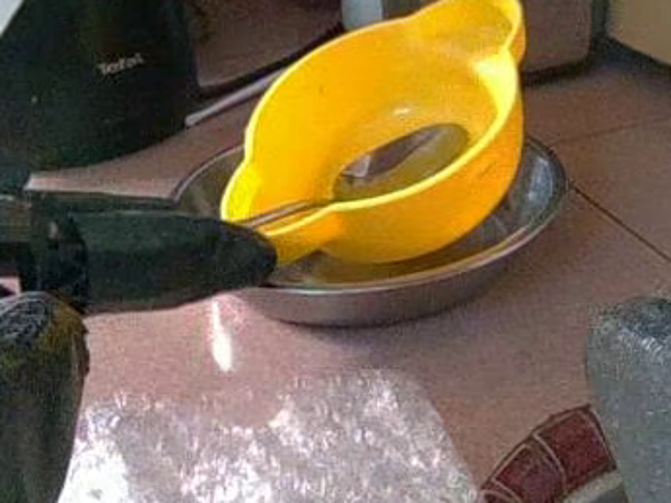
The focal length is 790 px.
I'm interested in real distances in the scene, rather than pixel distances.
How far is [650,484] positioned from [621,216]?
271 millimetres

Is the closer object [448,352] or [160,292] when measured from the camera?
[160,292]

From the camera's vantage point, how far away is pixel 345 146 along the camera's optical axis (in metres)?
0.34

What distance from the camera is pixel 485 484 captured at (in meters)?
0.22

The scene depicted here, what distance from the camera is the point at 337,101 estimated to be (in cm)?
34.5

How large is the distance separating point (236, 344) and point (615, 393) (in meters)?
0.21

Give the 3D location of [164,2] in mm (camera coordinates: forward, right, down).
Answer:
(461, -101, -145)

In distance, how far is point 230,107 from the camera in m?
0.51

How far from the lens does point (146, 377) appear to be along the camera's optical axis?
27.3cm

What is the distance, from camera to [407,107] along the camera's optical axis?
1.138ft

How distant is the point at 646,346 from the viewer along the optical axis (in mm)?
86

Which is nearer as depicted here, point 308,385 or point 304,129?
point 308,385

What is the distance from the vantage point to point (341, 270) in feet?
0.96

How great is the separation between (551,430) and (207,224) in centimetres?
12.2

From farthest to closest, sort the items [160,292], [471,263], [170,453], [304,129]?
[304,129] > [471,263] > [160,292] > [170,453]

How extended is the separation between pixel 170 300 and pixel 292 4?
0.55 meters

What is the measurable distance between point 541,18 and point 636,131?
90mm

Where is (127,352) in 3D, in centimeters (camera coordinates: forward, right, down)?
(28.8, -7.8, 3.8)

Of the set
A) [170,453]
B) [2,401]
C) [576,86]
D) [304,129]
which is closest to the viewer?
[2,401]

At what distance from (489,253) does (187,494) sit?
135mm

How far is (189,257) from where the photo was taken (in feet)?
0.75

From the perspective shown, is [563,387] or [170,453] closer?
[170,453]

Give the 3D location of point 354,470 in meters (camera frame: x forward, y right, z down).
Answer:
(0.188, 0.004, 0.053)
